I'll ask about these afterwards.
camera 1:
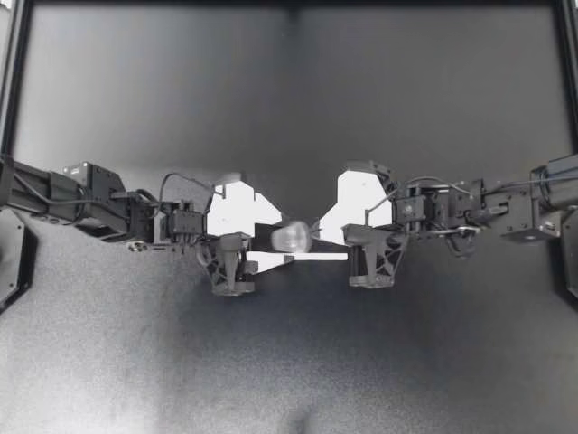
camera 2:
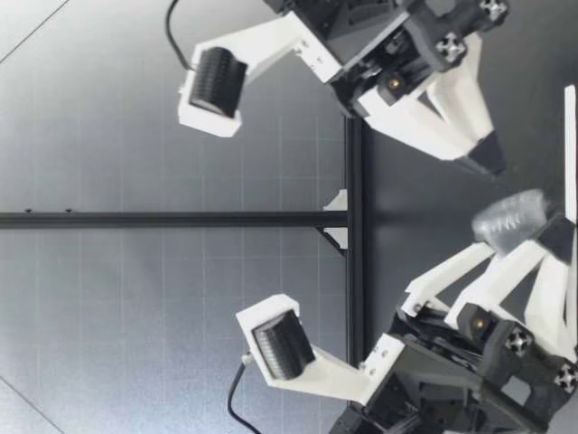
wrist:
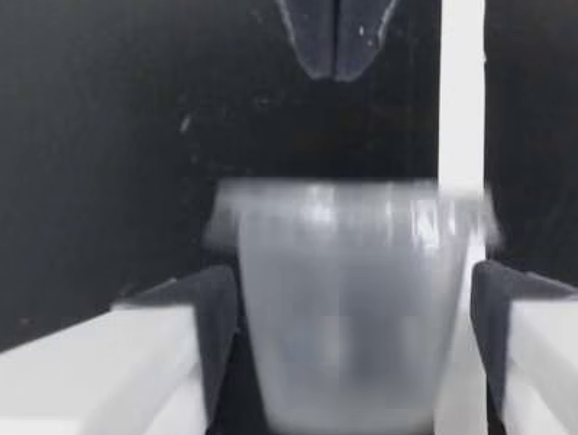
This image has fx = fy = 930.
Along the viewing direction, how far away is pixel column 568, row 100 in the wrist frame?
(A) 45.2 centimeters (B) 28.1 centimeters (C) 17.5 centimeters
(C)
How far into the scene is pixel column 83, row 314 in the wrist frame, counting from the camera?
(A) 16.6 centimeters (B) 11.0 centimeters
(A)
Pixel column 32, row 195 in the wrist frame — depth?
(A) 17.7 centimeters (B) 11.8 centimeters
(A)
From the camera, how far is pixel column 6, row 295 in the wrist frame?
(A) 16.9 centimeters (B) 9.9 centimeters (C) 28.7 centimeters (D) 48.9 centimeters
(A)
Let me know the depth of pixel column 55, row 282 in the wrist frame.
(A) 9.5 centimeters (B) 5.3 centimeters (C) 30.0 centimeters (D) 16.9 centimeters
(D)
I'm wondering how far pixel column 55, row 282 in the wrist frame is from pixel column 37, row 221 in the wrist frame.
1.3 centimeters
